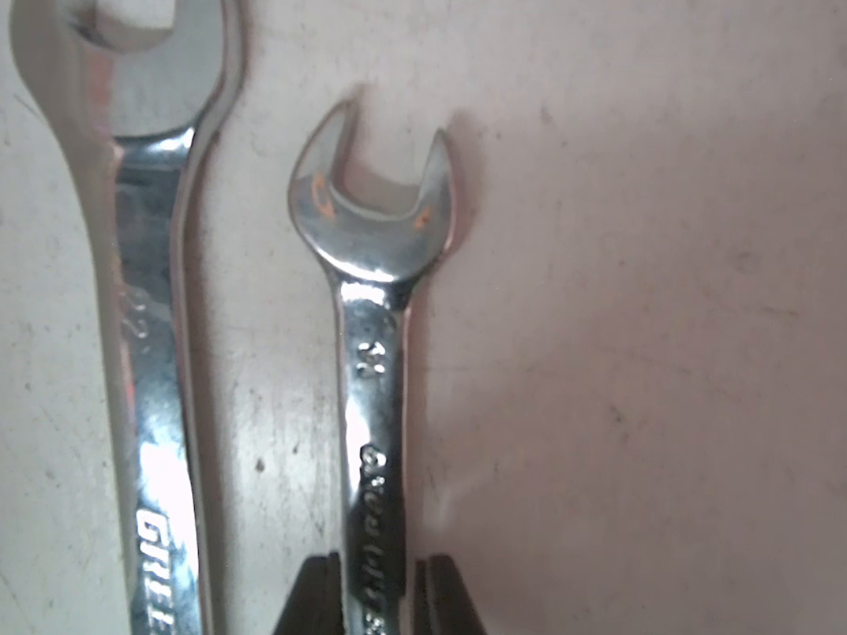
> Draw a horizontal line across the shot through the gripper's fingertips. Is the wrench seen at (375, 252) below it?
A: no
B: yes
A: no
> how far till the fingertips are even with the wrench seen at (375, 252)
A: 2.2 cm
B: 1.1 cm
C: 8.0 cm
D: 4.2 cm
A: 2.2 cm
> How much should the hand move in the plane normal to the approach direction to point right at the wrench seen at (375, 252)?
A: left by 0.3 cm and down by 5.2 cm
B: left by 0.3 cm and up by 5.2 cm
B: left by 0.3 cm and up by 5.2 cm
